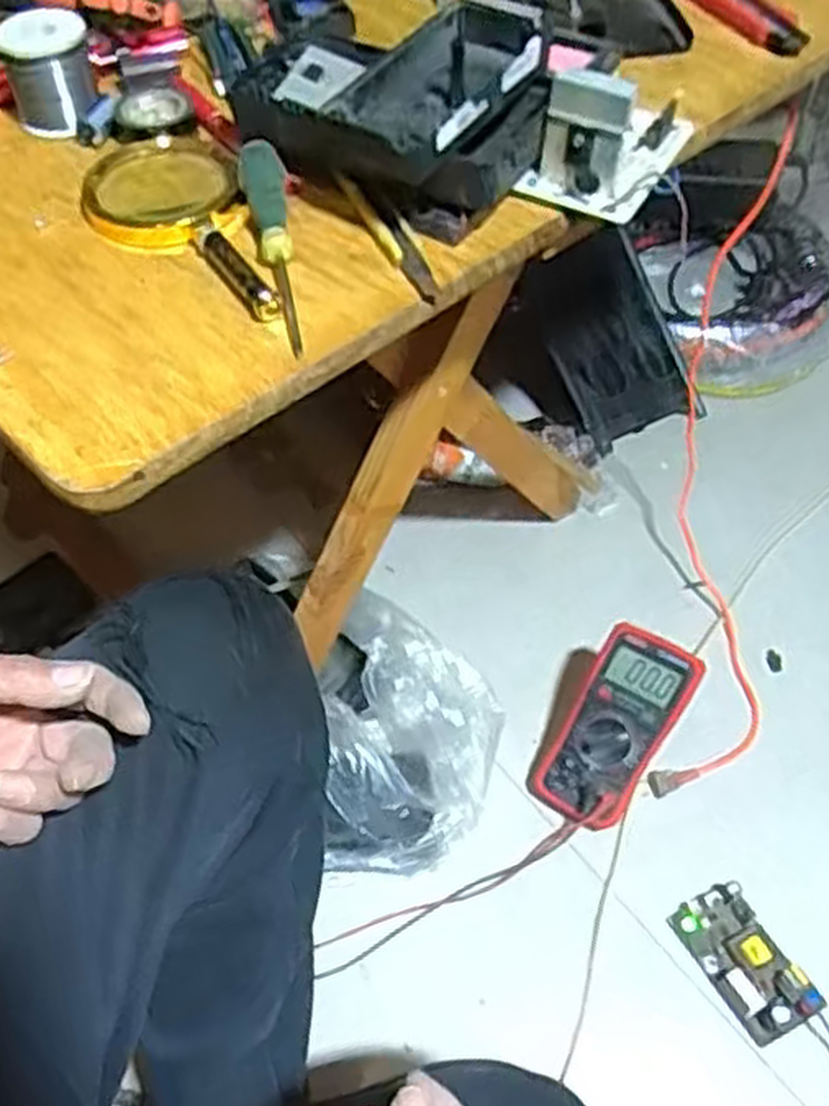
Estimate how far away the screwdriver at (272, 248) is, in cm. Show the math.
Edge pixels: (271, 144), (291, 350)
True span across the view ≈ 11.2 cm
Span in the image = √((291 - 271)² + (350 - 144)²) = 207 px
Focal length ≈ 950 px
Distance from the camera = focal length · true span / span in the image = 950 · 11.2 / 207 = 51.4 cm
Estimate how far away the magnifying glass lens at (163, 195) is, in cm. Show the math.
Edge pixels: (80, 195), (241, 195)
True span across the view ≈ 9.3 cm
Span in the image = 241 - 80 = 161 px
Distance from the camera = focal length · true span / span in the image = 950 · 9.3 / 161 = 54.9 cm
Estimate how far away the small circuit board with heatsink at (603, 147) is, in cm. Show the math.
Edge pixels: (550, 85), (693, 135)
True span across the view ≈ 8.5 cm
Span in the image = √((693 - 550)² + (135 - 85)²) = 151 px
Distance from the camera = focal length · true span / span in the image = 950 · 8.5 / 151 = 53.5 cm
